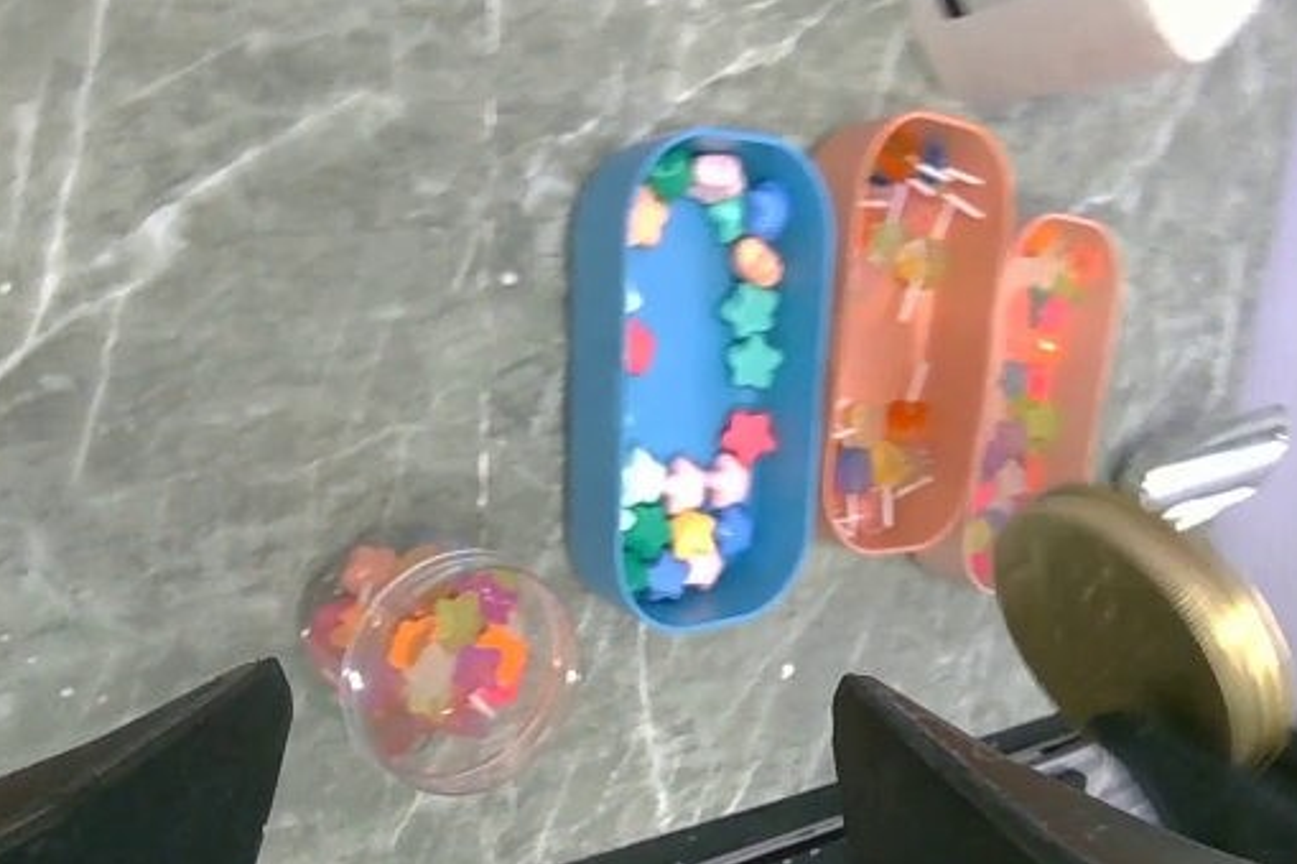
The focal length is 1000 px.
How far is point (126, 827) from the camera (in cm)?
9.9
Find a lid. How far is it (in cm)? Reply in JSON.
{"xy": [1127, 615], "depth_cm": 23.9}
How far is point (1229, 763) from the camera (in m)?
0.23
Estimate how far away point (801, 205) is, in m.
0.39
